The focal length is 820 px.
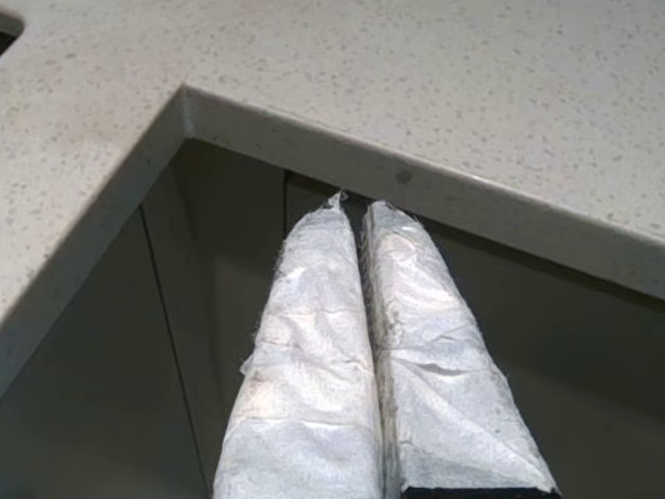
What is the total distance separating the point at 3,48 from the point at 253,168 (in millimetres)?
163

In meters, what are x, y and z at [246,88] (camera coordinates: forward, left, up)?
(0.426, 0.046, 0.084)

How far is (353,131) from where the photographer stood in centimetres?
41.2

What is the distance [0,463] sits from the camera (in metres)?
0.40

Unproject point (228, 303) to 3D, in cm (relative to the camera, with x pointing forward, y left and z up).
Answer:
(63.4, 8.4, -4.1)

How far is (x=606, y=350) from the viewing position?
0.49 m

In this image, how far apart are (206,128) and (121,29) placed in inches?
2.90

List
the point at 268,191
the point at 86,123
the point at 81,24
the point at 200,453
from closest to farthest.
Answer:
the point at 86,123, the point at 81,24, the point at 268,191, the point at 200,453

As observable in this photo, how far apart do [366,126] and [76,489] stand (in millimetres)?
297

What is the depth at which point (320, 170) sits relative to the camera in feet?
1.43

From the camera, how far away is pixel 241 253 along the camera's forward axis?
56.8cm

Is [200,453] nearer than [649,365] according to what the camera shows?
No

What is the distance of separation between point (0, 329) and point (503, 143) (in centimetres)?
25.2

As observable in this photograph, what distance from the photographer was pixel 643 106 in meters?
0.43

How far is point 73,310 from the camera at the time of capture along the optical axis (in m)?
0.43

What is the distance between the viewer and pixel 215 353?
27.85 inches

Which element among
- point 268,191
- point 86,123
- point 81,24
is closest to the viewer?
point 86,123

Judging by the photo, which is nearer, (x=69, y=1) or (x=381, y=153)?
(x=381, y=153)

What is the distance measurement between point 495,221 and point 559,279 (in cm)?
6.8

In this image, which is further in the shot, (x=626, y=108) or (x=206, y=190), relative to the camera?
(x=206, y=190)

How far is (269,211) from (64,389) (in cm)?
16.2

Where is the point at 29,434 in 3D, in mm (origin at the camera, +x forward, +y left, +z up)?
(425, 163, -99)

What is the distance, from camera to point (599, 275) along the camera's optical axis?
40.7 cm
